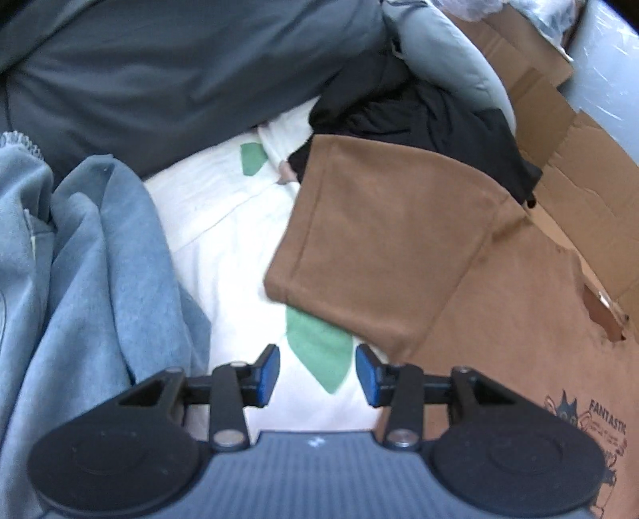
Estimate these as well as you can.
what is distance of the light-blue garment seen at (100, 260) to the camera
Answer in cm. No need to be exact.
About 14 cm

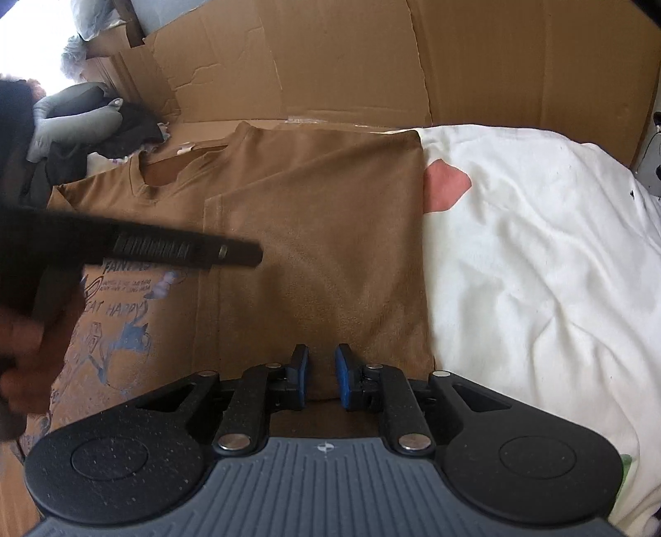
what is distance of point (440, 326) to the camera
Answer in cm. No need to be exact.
About 17 cm

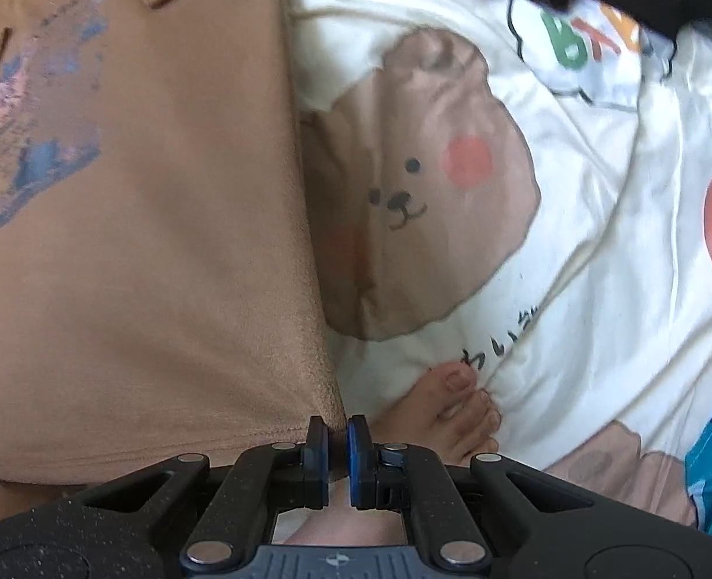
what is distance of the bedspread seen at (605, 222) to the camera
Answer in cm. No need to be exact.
About 27 cm

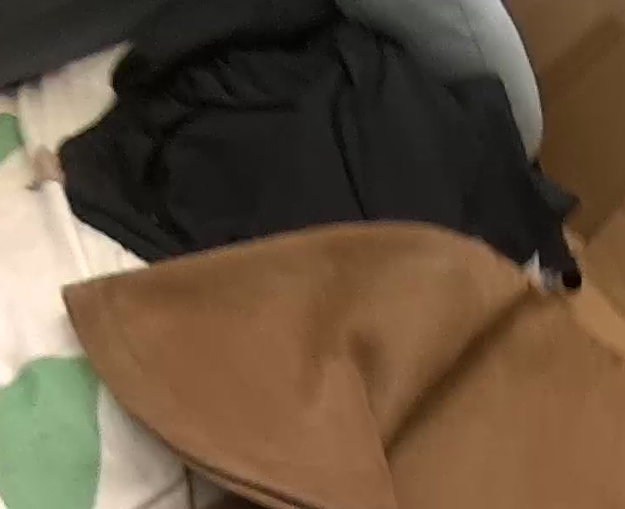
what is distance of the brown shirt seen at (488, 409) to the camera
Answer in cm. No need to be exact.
About 31 cm

